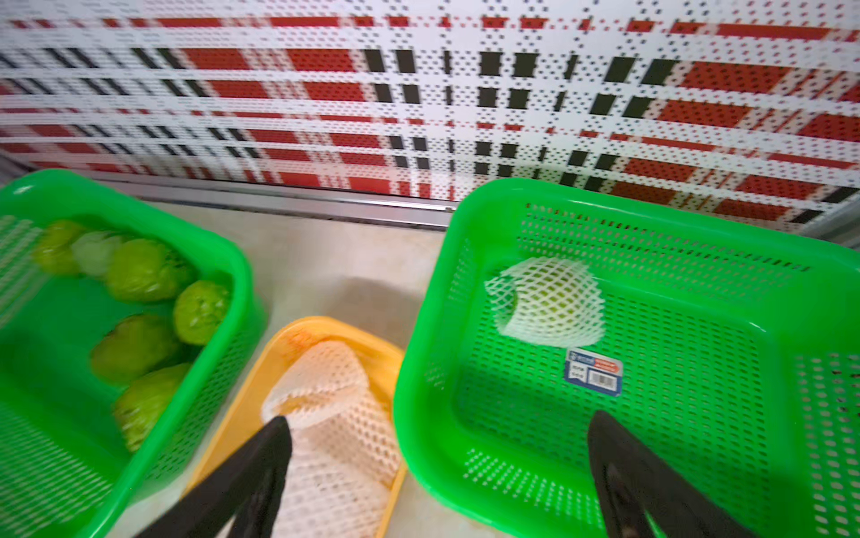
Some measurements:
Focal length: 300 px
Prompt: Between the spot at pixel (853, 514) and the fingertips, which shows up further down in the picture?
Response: the spot at pixel (853, 514)

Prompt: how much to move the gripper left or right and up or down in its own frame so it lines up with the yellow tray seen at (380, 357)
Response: left by 5.2 cm, then down by 11.6 cm

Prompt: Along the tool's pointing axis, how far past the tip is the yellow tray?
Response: 16.0 cm

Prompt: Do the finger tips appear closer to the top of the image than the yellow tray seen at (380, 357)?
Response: no

